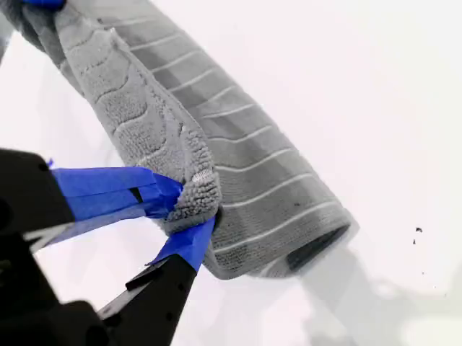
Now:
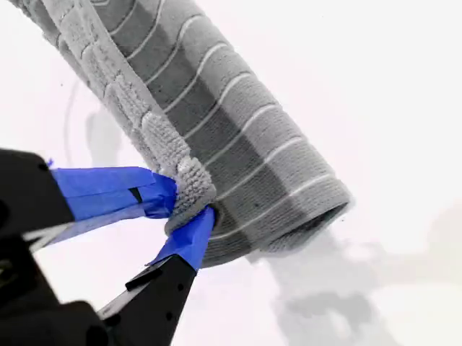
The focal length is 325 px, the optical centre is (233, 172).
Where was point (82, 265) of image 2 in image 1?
[116, 292]
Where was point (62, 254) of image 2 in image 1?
[100, 280]
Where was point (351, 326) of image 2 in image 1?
out of view
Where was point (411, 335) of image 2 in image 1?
out of view
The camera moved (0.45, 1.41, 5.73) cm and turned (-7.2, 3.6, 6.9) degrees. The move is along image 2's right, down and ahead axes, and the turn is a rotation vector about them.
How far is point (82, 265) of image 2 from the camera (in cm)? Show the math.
In image 1: (116, 292)
Lens distortion: small
With the camera's turn undone = (116, 292) rotated by (7.2, -3.6, -6.9) degrees = (110, 264)
Disparity in x = 110 − 82 = 28 px
Pixels from centre = 110 − 233 = -123 px
Depth = (focal length × move right − pixels from centre × move ahead) ÷ disparity = (325 × 0.45 − (-123) × 5.73) ÷ 28 = (146.25 − (-704.79)) ÷ 28 = 851.04 ÷ 28 = 30.4 cm
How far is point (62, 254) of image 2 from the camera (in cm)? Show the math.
In image 1: (100, 280)
Lens distortion: small
With the camera's turn undone = (100, 280) rotated by (7.2, -3.6, -6.9) degrees = (92, 255)
Disparity in x = 92 − 62 = 30 px
Pixels from centre = 92 − 233 = -141 px
Depth = (focal length × move right − pixels from centre × move ahead) ÷ disparity = (325 × 0.45 − (-141) × 5.73) ÷ 30 = (146.25 − (-807.93)) ÷ 30 = 954.18 ÷ 30 = 31.8 cm
